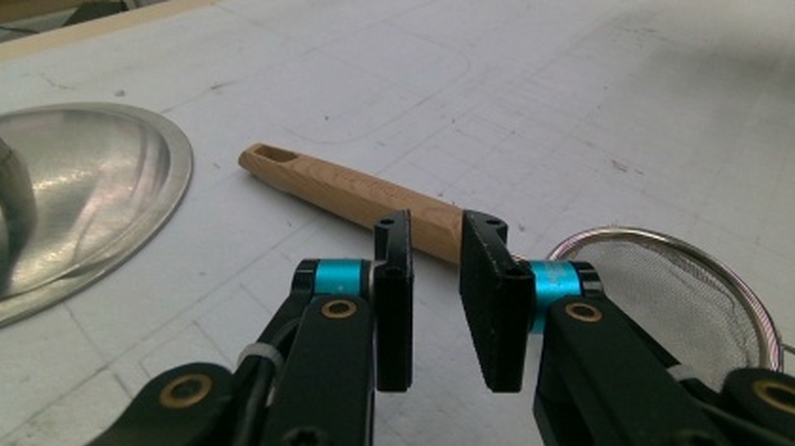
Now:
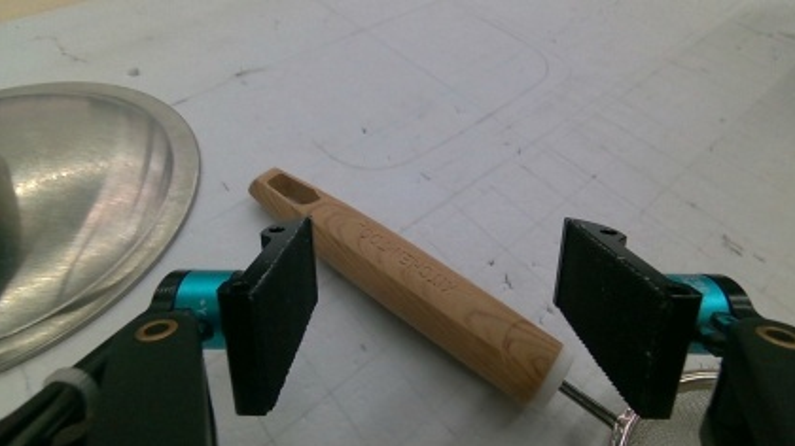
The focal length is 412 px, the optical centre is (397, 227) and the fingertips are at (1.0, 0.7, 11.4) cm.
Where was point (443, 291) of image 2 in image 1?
[404, 200]
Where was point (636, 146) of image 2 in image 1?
[543, 109]
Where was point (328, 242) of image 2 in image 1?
[309, 183]
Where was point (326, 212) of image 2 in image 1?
[305, 164]
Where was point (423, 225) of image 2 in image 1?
[383, 175]
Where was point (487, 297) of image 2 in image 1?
[437, 201]
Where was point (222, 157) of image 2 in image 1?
[210, 146]
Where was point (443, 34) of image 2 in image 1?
[382, 47]
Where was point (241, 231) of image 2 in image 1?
[235, 193]
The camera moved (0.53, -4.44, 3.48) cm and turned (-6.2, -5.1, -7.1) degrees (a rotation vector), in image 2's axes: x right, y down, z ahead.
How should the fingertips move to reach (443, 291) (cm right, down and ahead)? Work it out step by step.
Same point in image 1: (404, 200)
Lens distortion: small
With the camera's turn undone = (404, 200) rotated by (6.2, 5.1, 7.1) degrees = (447, 158)
Disparity in y = 158 - 291 = -133 px
Pixels from centre = 158 - 227 = -69 px
Depth = (focal length × move down - pixels from centre × move ahead) / disparity = (412 × (-4.44) - (-69) × 3.48) / (-133) = (-1829.28 - (-240.12)) / (-133) = -1589.16 / (-133) = 11.9 cm
Right of the camera = (x - centre x) × depth / focal length = (443 - 397) × 11.9 / 412 = 1.3 cm
Down from the camera = (y - centre y) × depth / focal length = (291 - 227) × 11.9 / 412 = 1.8 cm
Offset = (right, down, depth) - fingertips = (1.3, 1.8, 11.9) - (1.0, 0.7, 11.4) = (0.3, 1.1, 0.5) cm
Would closing now pinch that exact spot? maybe
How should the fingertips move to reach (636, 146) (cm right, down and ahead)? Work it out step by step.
Same point in image 1: (543, 109)
Lens distortion: small
With the camera's turn undone = (543, 109) rotated by (6.2, 5.1, 7.1) degrees = (610, 77)
Disparity in y = 77 - 146 = -69 px
Pixels from centre = 77 - 227 = -150 px
Depth = (focal length × move down - pixels from centre × move ahead) / disparity = (412 × (-4.44) - (-150) × 3.48) / (-69) = (-1829.28 - (-522)) / (-69) = -1307.28 / (-69) = 18.9 cm
Right of the camera = (x - centre x) × depth / focal length = (636 - 397) × 18.9 / 412 = 11.0 cm
Down from the camera = (y - centre y) × depth / focal length = (146 - 227) × 18.9 / 412 = -3.7 cm
Offset = (right, down, depth) - fingertips = (11.0, -3.7, 18.9) - (1.0, 0.7, 11.4) = (10.0, -4.4, 7.5) cm
Would closing now pinch that exact spot? no
